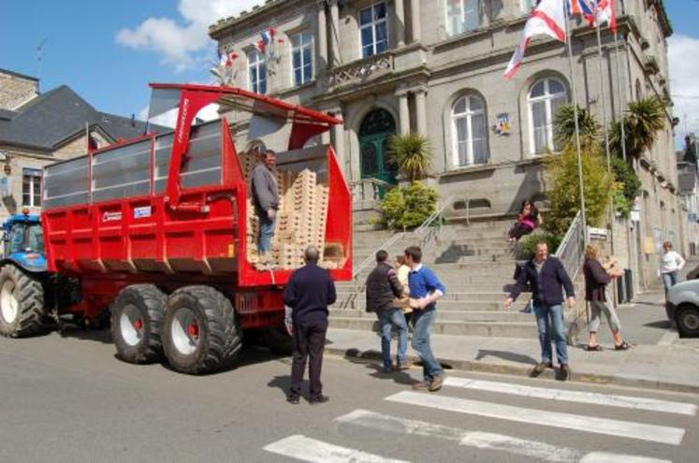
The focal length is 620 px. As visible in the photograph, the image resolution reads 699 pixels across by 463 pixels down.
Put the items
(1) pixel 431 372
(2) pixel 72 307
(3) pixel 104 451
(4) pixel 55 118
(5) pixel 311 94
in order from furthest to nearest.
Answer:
(4) pixel 55 118 > (5) pixel 311 94 > (2) pixel 72 307 > (1) pixel 431 372 > (3) pixel 104 451

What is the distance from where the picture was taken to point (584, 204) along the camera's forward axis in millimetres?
13438

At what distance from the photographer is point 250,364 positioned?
369 inches

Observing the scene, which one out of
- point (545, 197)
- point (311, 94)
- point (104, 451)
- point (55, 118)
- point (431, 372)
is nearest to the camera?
point (104, 451)

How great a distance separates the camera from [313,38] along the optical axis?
87.2 ft

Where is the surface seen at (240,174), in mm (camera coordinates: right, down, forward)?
(-1447, -761, 8289)

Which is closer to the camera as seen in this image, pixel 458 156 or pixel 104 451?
pixel 104 451

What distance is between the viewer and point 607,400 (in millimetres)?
6930

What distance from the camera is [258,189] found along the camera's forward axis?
8484mm

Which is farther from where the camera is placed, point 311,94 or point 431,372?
point 311,94

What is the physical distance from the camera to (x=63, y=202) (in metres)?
11.3

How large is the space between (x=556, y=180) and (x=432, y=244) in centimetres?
392

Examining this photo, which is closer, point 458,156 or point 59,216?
point 59,216

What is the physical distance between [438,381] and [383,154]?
1716 centimetres

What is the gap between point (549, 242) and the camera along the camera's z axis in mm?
14492

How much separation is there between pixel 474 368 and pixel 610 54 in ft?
46.4

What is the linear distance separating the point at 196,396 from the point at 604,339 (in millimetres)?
7010

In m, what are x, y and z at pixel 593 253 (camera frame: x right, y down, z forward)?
(3.89, 0.34, 9.91)

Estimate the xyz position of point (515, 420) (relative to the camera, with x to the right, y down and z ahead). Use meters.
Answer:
(1.64, 1.87, 6.14)

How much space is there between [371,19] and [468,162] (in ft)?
24.1

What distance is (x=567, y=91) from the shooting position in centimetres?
2009

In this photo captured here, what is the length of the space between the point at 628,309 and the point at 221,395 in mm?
10879

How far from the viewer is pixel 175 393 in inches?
292
